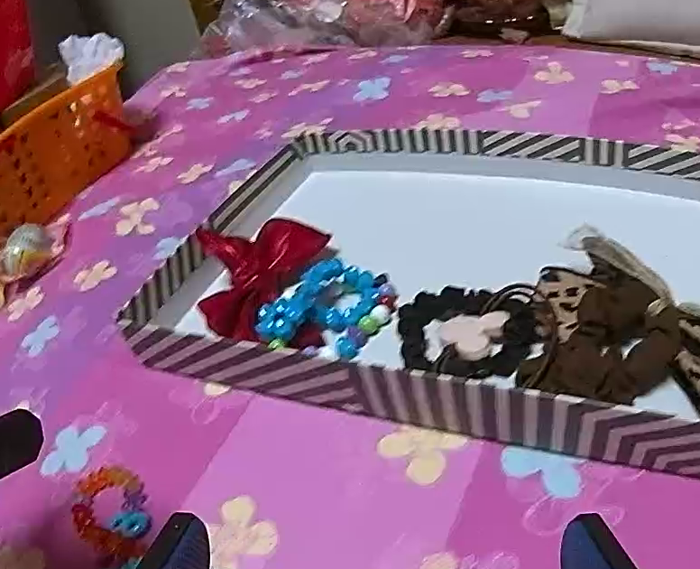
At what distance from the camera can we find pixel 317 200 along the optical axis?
41.5 cm

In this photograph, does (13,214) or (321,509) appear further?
(13,214)

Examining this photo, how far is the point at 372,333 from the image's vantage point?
28.3 cm

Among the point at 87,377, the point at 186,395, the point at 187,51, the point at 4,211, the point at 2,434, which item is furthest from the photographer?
the point at 187,51

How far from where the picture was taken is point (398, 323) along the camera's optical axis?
0.275m

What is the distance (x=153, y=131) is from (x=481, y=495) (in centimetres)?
64.3

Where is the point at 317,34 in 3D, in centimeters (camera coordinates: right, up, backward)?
(-6.0, 44.6, -92.0)

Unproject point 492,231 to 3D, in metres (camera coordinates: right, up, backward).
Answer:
(0.087, 0.034, -0.336)

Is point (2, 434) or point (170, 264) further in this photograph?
point (170, 264)

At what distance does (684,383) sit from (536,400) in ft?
0.285

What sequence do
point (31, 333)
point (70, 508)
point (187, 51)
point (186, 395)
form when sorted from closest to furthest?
1. point (70, 508)
2. point (186, 395)
3. point (31, 333)
4. point (187, 51)

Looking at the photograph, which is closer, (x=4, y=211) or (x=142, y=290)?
(x=142, y=290)

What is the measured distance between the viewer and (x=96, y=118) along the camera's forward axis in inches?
22.91

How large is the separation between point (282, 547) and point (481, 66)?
23.49 inches

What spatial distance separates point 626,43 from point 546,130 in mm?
515

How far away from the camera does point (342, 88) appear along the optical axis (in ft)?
2.124

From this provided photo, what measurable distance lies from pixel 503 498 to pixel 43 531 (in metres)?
0.221

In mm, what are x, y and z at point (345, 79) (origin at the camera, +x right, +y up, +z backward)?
(-8, 263, -680)

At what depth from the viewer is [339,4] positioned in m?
0.952

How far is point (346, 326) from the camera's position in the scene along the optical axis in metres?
0.289

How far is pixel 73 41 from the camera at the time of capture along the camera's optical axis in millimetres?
592

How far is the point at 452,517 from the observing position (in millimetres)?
196

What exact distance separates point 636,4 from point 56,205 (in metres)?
0.886
